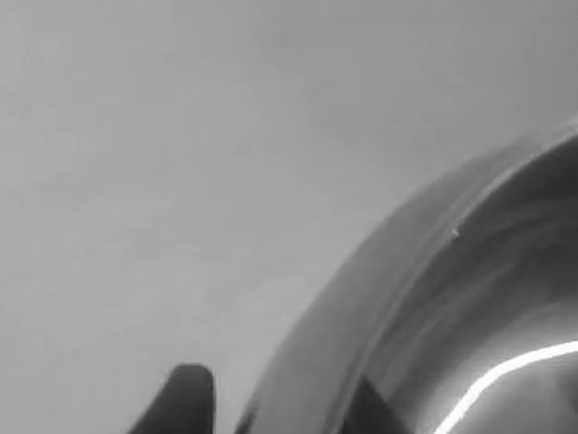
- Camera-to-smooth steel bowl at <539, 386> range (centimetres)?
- 15.4 centimetres
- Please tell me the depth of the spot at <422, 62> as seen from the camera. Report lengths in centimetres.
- 25.0 centimetres
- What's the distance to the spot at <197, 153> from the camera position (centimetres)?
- 22.0 centimetres
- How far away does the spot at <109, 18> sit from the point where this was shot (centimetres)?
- 22.2 centimetres
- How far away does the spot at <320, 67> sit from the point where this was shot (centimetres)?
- 23.9 centimetres
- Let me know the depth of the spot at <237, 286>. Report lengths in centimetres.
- 21.5 centimetres
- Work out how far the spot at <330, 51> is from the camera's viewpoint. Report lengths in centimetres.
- 24.1 centimetres
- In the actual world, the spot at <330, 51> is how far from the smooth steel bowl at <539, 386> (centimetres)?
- 12.5 centimetres
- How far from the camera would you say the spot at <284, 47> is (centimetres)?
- 23.6 centimetres
